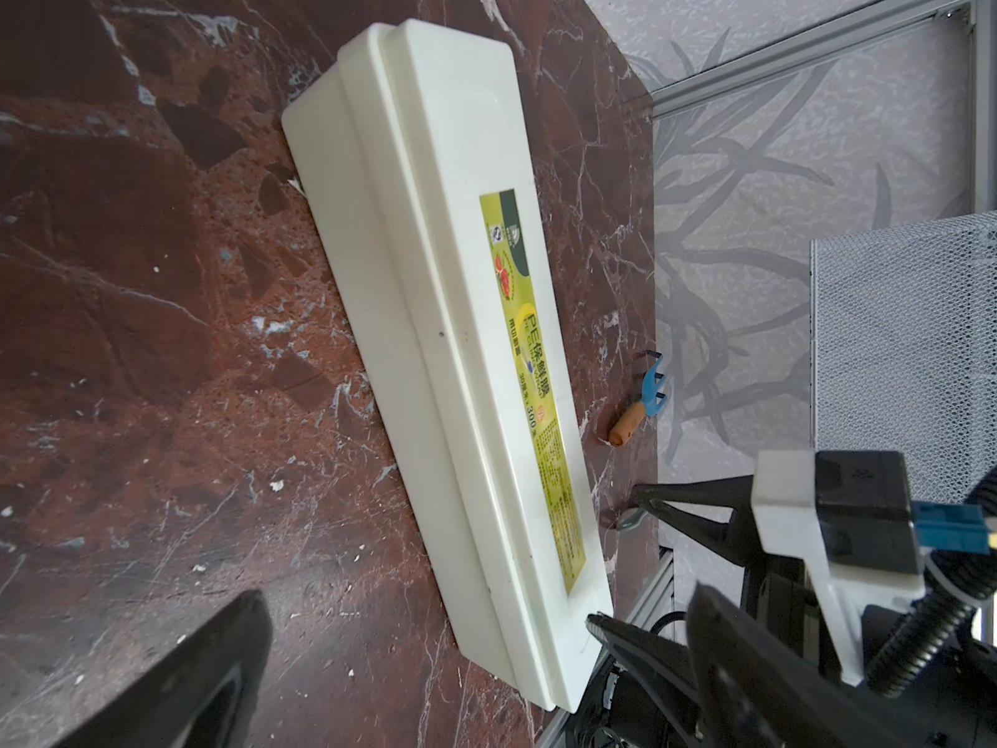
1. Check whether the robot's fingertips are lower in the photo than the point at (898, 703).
No.
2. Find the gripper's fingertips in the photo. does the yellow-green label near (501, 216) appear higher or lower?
Higher.
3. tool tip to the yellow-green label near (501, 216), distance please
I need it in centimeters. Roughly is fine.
About 15 cm.
